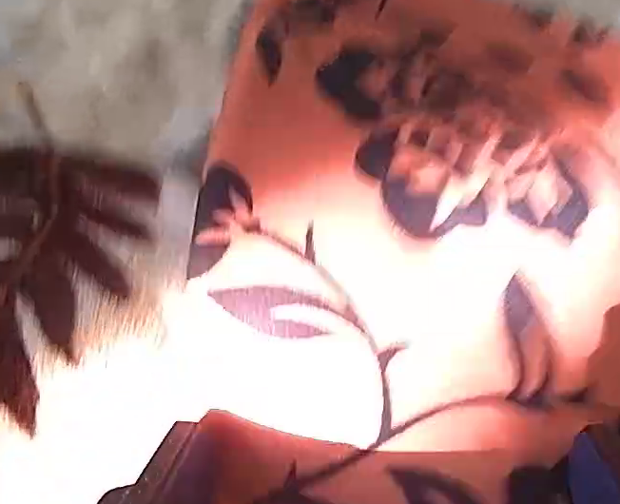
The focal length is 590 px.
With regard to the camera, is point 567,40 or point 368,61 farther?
point 567,40

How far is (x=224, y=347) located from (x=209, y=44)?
12.0 centimetres

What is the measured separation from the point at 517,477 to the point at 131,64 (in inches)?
6.42

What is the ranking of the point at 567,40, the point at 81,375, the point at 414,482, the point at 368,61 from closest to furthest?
the point at 414,482, the point at 81,375, the point at 368,61, the point at 567,40

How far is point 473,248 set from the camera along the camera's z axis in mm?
129

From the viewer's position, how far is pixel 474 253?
0.421 feet

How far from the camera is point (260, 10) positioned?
0.152 metres

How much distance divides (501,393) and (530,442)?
0.013 metres

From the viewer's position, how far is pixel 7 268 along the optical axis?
0.135 metres

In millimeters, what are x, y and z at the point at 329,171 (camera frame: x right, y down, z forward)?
(4, -18, 128)

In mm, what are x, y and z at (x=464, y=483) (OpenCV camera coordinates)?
(30, 47, 108)

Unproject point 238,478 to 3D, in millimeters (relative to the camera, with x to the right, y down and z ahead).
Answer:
(-14, 42, 103)

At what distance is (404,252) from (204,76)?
0.097 metres

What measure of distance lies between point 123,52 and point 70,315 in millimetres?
93

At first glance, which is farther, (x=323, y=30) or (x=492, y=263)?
(x=323, y=30)

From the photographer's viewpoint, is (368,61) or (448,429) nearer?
(448,429)

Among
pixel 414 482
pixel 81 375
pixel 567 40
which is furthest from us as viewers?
pixel 567 40

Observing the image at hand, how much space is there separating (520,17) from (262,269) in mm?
152

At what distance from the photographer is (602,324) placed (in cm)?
12.8

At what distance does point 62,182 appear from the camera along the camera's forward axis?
14.7 cm

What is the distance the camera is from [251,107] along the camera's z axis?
0.131 m

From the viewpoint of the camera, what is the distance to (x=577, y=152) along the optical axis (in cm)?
15.1

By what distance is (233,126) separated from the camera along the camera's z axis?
128 mm
